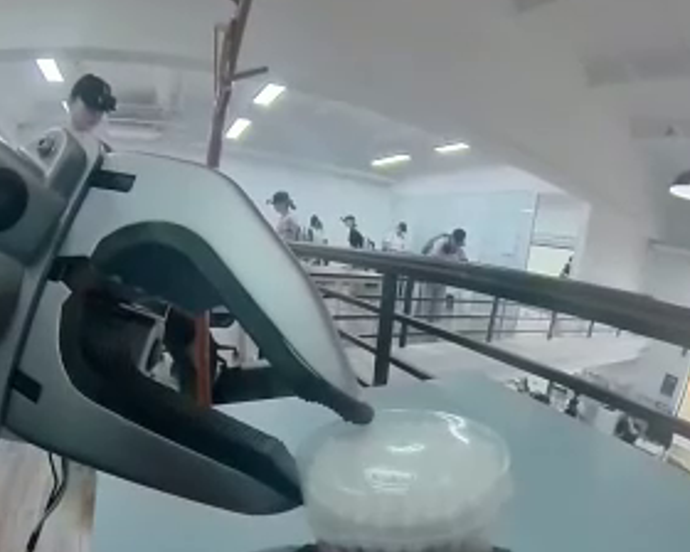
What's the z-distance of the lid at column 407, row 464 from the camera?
About 3.3 inches.
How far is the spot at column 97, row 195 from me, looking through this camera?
Approximately 4.5 inches.
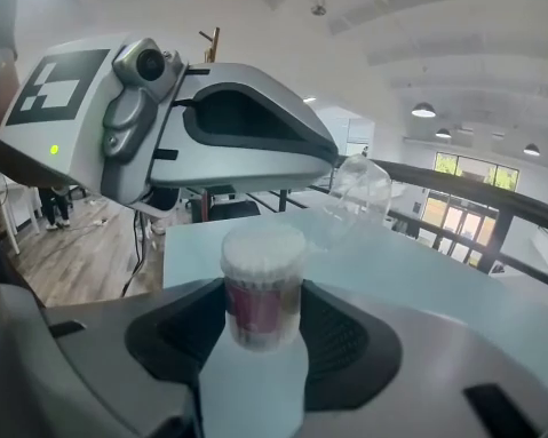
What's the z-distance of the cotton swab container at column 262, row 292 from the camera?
About 2.6 inches.
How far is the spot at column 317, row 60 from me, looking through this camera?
Approximately 106.5 inches.
